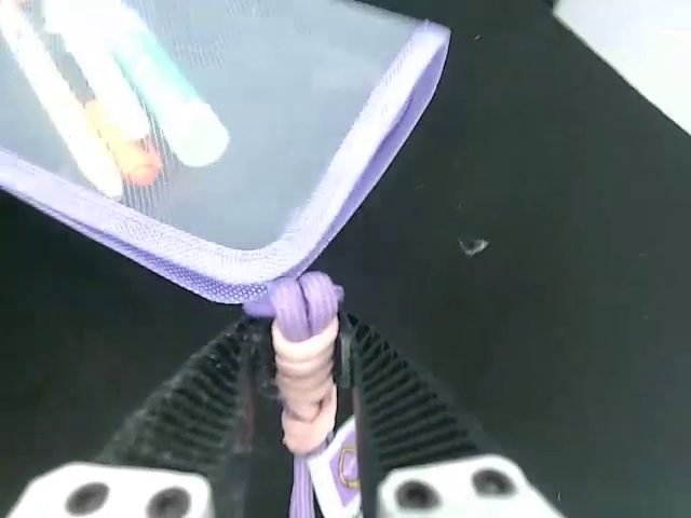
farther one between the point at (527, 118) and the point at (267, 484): the point at (527, 118)
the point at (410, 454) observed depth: 9 cm
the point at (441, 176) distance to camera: 32 cm
